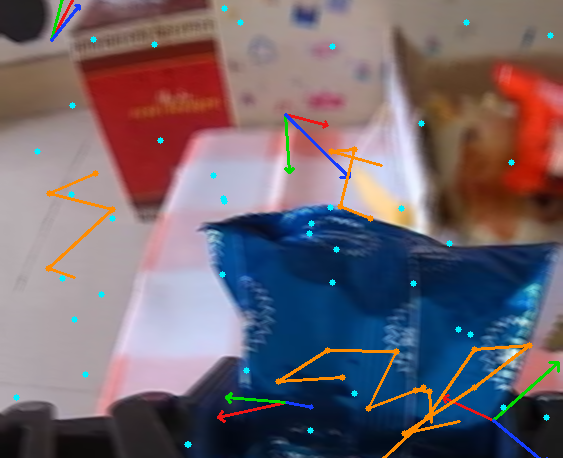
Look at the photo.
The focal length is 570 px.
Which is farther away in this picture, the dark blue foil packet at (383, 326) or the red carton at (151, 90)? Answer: red carton
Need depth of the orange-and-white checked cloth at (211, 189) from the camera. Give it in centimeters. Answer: 37.6
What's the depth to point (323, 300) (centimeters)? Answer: 11.0
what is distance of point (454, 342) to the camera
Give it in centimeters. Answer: 10.5
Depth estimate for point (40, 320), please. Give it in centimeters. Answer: 67.6
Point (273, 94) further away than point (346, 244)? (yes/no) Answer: yes
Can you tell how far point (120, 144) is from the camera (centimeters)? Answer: 67.5
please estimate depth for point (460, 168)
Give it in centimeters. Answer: 27.2
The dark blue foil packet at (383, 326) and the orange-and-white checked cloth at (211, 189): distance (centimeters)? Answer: 28.1
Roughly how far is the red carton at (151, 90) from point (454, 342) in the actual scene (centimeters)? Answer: 57.7
